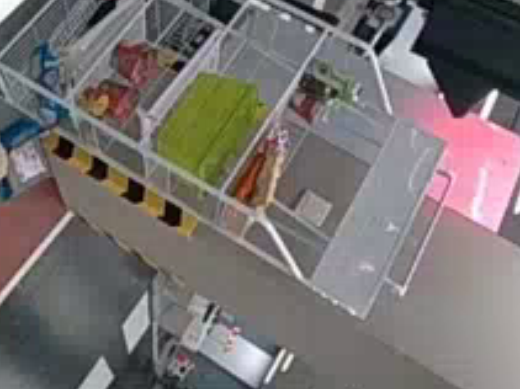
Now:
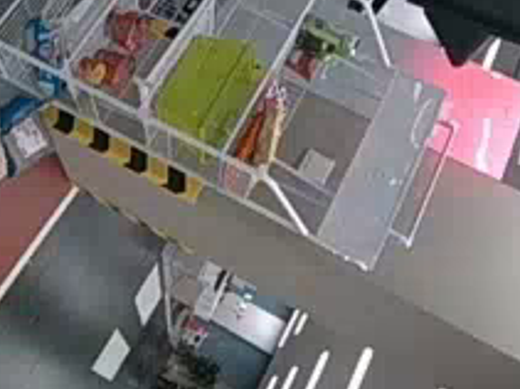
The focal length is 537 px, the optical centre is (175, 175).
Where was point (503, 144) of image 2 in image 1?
[500, 194]
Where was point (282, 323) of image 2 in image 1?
[269, 359]
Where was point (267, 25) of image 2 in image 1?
[272, 66]
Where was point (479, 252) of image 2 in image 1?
[472, 304]
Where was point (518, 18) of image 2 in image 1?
[519, 75]
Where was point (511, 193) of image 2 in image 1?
[506, 246]
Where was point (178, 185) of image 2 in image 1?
[174, 219]
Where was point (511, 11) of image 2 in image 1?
[511, 68]
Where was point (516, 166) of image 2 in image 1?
[511, 216]
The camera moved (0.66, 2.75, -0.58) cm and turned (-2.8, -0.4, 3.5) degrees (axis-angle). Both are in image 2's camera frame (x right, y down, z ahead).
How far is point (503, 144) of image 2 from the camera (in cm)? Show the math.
In image 1: (500, 194)
Lens distortion: small
Without the rotation = (500, 194) rotated by (2.8, 0.4, -3.5) degrees = (505, 148)
Shift in y = 148 - 144 = 4 px, too small to triangulate
Depth ≈ 238.7 cm
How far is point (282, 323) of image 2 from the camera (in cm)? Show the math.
In image 1: (269, 359)
Lens distortion: small
Without the rotation = (269, 359) rotated by (2.8, 0.4, -3.5) degrees = (282, 324)
Shift in y = 324 - 323 = 1 px, too small to triangulate
Depth ≈ 1391.2 cm
